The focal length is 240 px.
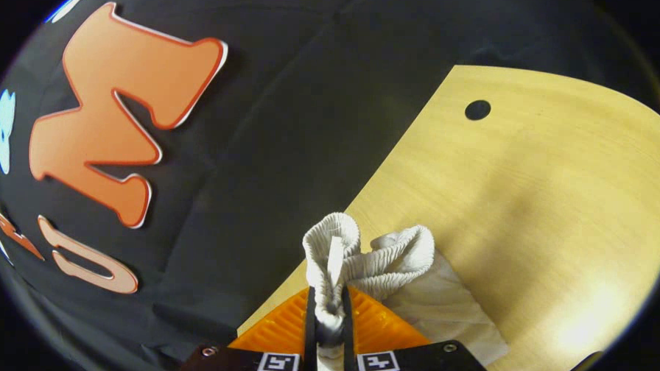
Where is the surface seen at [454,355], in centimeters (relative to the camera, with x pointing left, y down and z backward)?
(-4.4, 6.3, -5.4)

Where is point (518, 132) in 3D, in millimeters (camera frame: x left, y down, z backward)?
(-270, -94, -262)

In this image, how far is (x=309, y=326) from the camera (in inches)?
3.33

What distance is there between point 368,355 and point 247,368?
0.04 m

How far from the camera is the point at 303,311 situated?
0.317 feet

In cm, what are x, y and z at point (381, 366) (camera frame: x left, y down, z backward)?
(-1.7, 6.2, -5.3)

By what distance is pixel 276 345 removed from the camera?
0.231ft

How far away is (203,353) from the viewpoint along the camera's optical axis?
0.06m

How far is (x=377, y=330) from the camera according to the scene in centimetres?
8.1

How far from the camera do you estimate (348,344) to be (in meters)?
0.07

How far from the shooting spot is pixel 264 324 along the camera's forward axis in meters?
0.09

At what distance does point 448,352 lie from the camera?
56 mm

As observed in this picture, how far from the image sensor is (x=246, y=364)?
52mm
